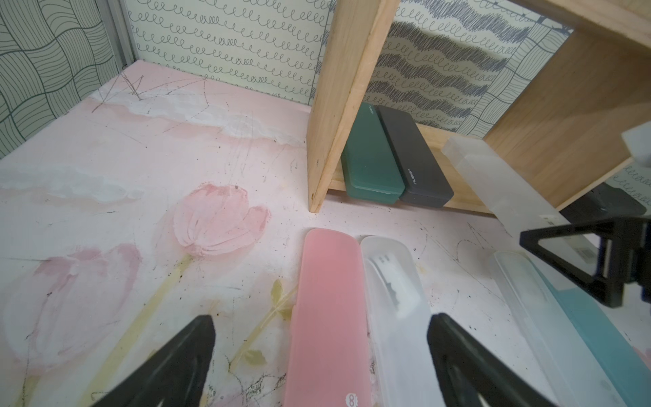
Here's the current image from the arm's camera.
The point at <113, 334> has a depth from the camera of 8 in.
When the point at <276, 378> and the point at <206, 151> are compared by distance to the camera, the closer is the point at <276, 378>.
Out of the point at <199, 118> and the point at <180, 215>, closest to the camera is the point at <180, 215>.
From where the picture was taken, the point at <214, 17> is about 18 in away.
